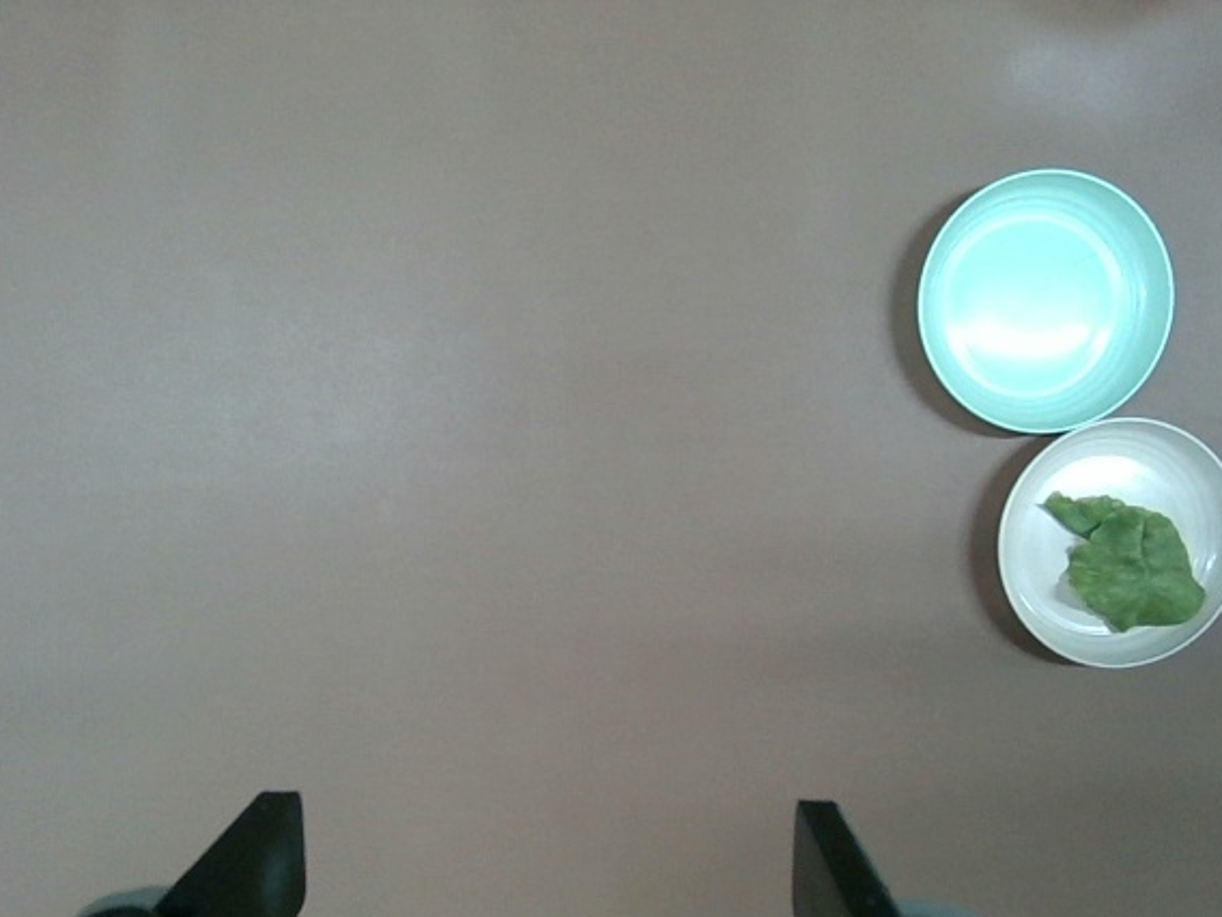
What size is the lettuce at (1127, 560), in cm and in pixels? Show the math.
True size ≈ 10.8 cm
Opposite edges: (1108, 495), (1146, 625)
Size in pixels = √((1146 - 1108)² + (625 - 495)²) = 135 px
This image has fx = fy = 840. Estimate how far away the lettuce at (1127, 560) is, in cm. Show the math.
Depth = focal length × true size / size in pixels = 840 × 10.8 / 135 = 67.2 cm
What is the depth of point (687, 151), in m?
0.642
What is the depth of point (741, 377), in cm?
65.8
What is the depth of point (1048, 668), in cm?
68.3
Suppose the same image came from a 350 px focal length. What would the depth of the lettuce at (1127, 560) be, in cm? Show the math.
Depth = focal length × true size / size in pixels = 350 × 10.8 / 135 = 28.0 cm
